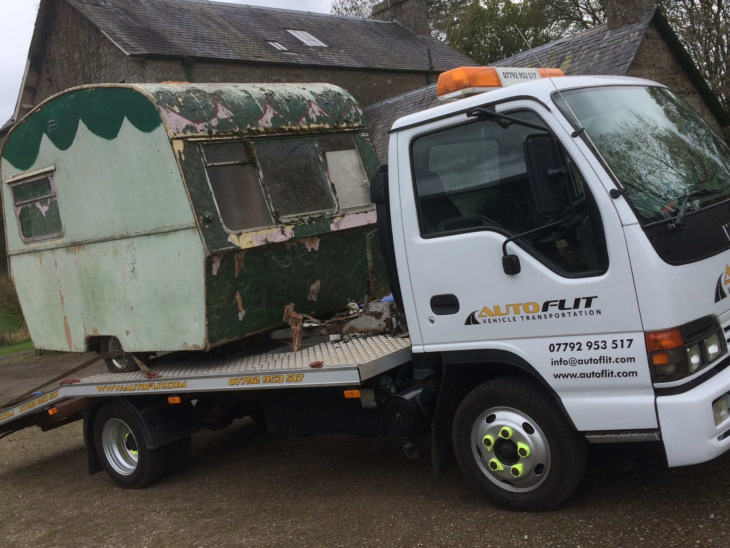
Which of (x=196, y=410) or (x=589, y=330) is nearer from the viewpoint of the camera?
(x=589, y=330)

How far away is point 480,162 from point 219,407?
3255mm

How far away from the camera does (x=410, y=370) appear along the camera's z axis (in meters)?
5.21

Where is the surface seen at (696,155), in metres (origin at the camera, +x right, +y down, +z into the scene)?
(1.94, -0.69, 4.47)

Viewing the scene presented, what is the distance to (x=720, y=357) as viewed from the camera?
402 centimetres

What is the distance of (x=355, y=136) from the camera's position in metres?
6.77

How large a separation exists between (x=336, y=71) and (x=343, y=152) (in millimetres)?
16071

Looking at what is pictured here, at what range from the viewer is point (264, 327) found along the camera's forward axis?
5.90 meters

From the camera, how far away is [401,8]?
92.5 ft

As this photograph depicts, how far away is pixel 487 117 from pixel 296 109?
8.10 ft

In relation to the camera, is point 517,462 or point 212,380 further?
point 212,380

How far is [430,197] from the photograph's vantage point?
4.62 metres

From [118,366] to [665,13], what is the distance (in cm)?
2401

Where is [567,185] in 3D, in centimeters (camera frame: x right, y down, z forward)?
(107, -47, 403)

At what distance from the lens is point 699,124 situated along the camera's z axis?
4.81m

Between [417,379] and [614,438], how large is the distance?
1.29 meters

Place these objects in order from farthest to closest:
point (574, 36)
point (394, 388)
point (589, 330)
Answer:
point (574, 36)
point (394, 388)
point (589, 330)

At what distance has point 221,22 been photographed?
21658mm

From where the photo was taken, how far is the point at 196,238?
5.40 meters

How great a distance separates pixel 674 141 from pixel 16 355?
21870 mm

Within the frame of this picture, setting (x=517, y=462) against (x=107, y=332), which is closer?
(x=517, y=462)

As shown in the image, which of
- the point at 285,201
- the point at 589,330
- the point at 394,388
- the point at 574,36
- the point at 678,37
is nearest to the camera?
the point at 589,330

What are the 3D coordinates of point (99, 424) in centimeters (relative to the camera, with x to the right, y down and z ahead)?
(-236, 133, 682)
